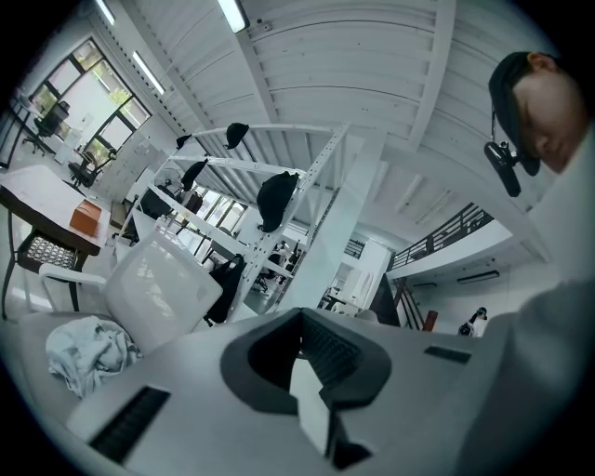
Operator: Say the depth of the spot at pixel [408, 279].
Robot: 388.2 cm
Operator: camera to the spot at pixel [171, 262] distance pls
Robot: 38.3 cm
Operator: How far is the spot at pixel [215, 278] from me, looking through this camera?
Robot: 44.2 cm
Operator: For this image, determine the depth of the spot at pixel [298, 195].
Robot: 56.1 cm
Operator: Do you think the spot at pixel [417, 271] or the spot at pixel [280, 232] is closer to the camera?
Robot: The spot at pixel [280, 232]
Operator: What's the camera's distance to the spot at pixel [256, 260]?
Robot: 49.3 cm
